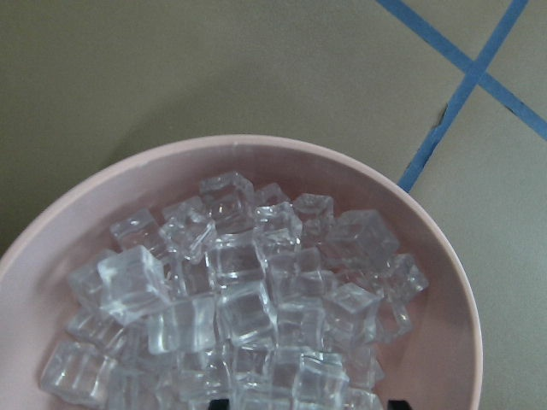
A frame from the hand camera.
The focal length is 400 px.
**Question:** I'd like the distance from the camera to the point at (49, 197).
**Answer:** around 0.222 m

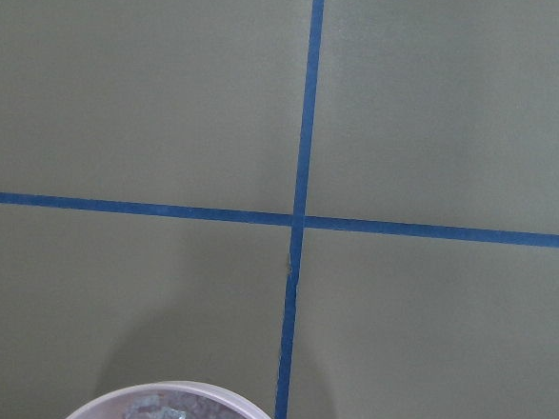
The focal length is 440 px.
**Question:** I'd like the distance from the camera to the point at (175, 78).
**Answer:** around 0.403 m

